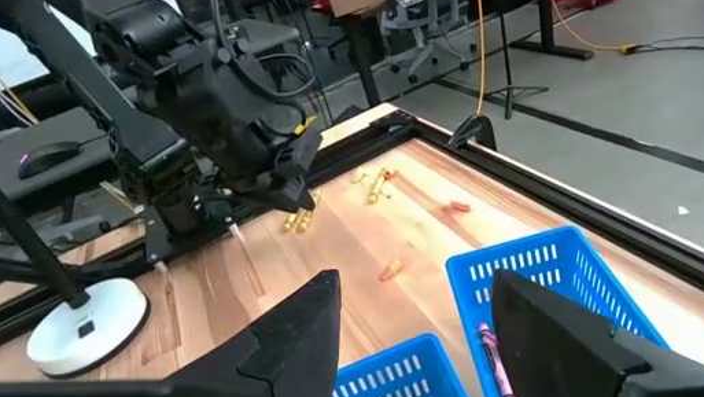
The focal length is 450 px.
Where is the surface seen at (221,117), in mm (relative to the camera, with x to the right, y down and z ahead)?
(-113, -71, 398)

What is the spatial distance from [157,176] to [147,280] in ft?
0.480

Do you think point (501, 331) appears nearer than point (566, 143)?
Yes

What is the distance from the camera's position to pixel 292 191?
51.7 cm

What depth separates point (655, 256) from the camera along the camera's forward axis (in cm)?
36.8

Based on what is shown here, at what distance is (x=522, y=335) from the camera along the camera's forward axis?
0.084m

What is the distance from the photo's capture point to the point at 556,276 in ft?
1.222

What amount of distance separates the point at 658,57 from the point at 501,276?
10.124 feet

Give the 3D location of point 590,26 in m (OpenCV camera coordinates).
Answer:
(1.739, -1.249, 3.142)

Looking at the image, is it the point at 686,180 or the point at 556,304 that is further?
the point at 686,180

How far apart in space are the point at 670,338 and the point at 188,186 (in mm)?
560

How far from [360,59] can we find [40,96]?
184.2cm

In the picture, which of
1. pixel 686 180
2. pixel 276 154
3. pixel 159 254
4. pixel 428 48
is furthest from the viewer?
pixel 428 48

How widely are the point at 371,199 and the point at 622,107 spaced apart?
83.53 inches

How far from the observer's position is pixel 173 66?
1.312 ft

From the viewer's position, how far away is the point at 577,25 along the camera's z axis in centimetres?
325.0

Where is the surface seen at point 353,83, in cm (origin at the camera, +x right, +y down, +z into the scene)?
(1.8, -91.2, 355.9)

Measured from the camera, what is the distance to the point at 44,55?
1.723ft

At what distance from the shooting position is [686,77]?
2.210 meters

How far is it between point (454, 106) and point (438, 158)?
2219 millimetres

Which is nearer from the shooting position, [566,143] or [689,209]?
[689,209]

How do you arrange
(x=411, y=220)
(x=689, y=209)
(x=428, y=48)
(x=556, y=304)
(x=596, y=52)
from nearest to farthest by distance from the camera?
(x=556, y=304) < (x=411, y=220) < (x=689, y=209) < (x=596, y=52) < (x=428, y=48)

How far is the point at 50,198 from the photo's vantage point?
0.922m
